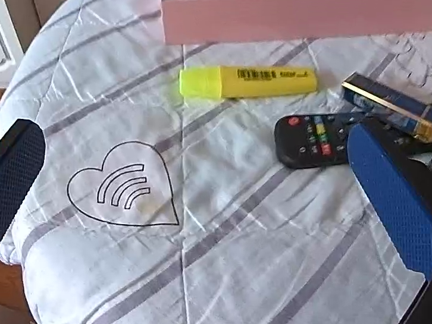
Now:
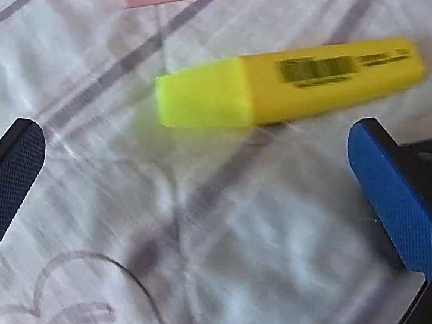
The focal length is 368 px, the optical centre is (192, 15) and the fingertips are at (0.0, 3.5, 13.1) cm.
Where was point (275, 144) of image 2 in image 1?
[232, 107]
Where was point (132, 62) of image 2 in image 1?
[167, 67]
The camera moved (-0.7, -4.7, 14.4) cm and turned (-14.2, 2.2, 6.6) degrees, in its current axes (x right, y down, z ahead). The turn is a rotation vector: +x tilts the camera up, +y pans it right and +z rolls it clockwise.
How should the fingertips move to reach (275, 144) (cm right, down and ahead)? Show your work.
In image 1: (232, 107)
Lens distortion: significant, but it mostly cancels in the depth
With the camera's turn undone = (232, 107) rotated by (14.2, -2.2, -6.6) degrees = (222, 10)
Shift in y = 10 − 144 = -134 px
Pixels from centre = 10 − 15 = -5 px
Depth = (focal length × move down − pixels from centre × move ahead) ÷ shift = (368 × (-4.7) − (-5) × 14.4) ÷ (-134) = (-1729.6 − (-72)) ÷ (-134) = -1657.6 ÷ (-134) = 12.4 cm
Right of the camera ≈ 3.0 cm
Down from the camera ≈ 4.6 cm
Offset = (right, down, depth) − fingertips = (3.0, 4.6, 12.4) − (0.0, 3.5, 13.1) = (3.0, 1.1, -0.7) cm
Would closing now pinch that exact spot? maybe
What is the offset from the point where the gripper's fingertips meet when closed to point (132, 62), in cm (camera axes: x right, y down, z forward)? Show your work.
In image 1: (167, 67)
Lens distortion: small
With the camera's turn undone = (167, 67) rotated by (14.2, -2.2, -6.6) degrees = (154, -21)
Shift in y = -21 − 62 = -83 px
Pixels from centre = -21 − 15 = -36 px
Depth = (focal length × move down − pixels from centre × move ahead) ÷ shift = (368 × (-4.7) − (-36) × 14.4) ÷ (-83) = (-1729.6 − (-518.4)) ÷ (-83) = -1211.2 ÷ (-83) = 14.6 cm
Right of the camera = (x − centre x) × depth ÷ focal length = (132 − 192) × 14.6 ÷ 368 = -2.4 cm
Down from the camera = (y − centre y) × depth ÷ focal length = (62 − 15) × 14.6 ÷ 368 = 1.9 cm
Offset = (right, down, depth) − fingertips = (-2.4, 1.9, 14.6) − (0.0, 3.5, 13.1) = (-2.4, -1.6, 1.5) cm
Would closing now pinch that exact spot? no
